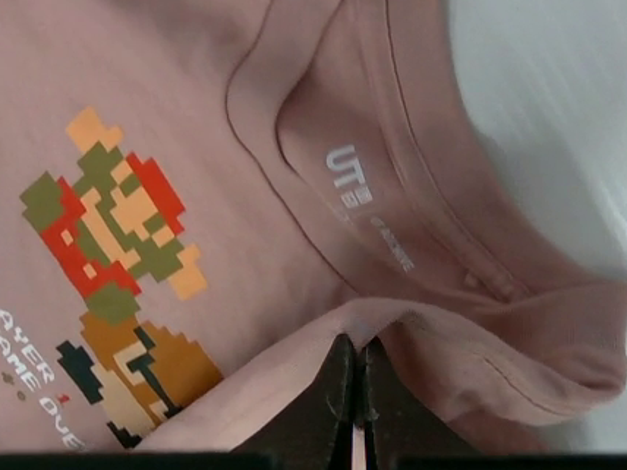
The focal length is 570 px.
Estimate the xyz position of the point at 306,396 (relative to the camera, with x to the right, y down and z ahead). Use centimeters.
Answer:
(-0.1, 2.9, 10.2)

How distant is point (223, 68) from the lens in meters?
0.215

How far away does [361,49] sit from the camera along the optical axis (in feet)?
0.649

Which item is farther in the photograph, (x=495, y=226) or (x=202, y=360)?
(x=202, y=360)

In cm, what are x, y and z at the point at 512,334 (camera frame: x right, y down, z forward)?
(7.0, 3.5, 19.5)

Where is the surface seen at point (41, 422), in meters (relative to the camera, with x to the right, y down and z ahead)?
(-0.179, 0.124, 0.386)

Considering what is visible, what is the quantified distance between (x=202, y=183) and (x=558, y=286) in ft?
0.495

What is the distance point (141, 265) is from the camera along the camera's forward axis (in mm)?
289

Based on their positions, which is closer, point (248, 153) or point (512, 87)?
point (512, 87)

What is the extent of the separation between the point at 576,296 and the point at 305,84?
121 millimetres

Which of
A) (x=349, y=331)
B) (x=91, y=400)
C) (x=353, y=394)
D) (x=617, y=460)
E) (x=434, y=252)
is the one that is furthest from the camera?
(x=91, y=400)

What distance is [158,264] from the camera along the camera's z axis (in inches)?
11.14

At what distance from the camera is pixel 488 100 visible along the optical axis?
18.6cm

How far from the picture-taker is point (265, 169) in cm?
22.6

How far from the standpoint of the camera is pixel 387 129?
201 millimetres

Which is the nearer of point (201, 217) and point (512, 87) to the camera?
point (512, 87)

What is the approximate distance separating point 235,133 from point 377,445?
16.9cm

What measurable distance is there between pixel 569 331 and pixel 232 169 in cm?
14.5

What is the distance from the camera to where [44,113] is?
0.283 metres

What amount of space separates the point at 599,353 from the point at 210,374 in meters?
0.189

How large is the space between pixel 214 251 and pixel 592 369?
6.47 inches

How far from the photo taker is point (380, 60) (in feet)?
0.641

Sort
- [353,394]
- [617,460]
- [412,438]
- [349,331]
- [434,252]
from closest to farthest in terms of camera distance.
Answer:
1. [617,460]
2. [412,438]
3. [353,394]
4. [349,331]
5. [434,252]
